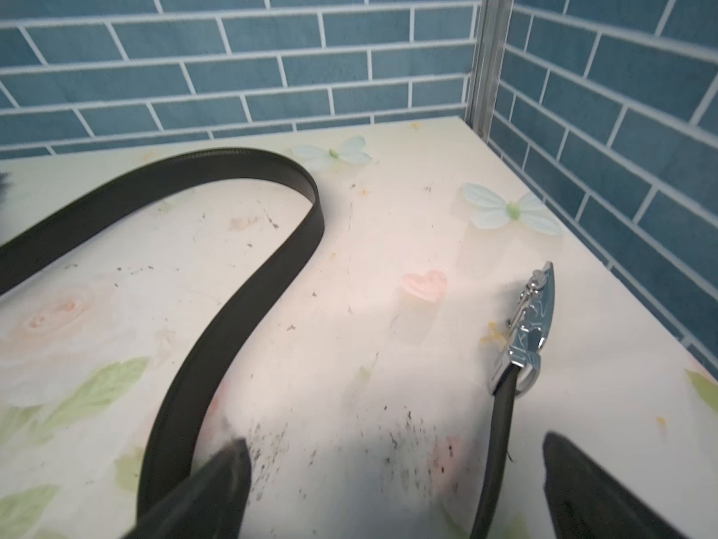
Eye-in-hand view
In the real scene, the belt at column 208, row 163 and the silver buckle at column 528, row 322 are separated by 373 millimeters, point to point.
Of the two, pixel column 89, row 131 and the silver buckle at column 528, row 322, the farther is pixel column 89, row 131.
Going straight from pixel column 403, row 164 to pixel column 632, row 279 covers 285 millimeters.
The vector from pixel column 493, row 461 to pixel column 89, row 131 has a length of 611 millimeters.
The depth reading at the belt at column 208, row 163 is 376 millimeters.
